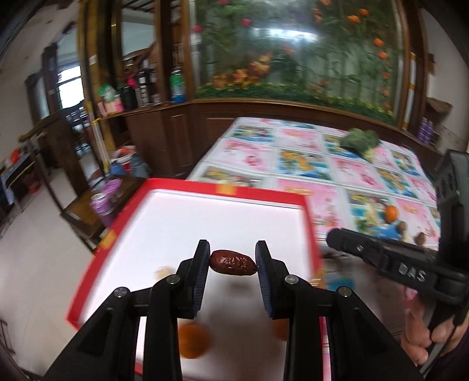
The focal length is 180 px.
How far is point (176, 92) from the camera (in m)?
1.209
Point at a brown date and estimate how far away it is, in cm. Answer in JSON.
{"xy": [232, 262], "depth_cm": 11.1}
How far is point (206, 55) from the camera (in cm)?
107.9
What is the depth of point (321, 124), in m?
1.152
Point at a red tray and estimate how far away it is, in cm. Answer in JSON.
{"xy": [302, 202], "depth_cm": 26.3}
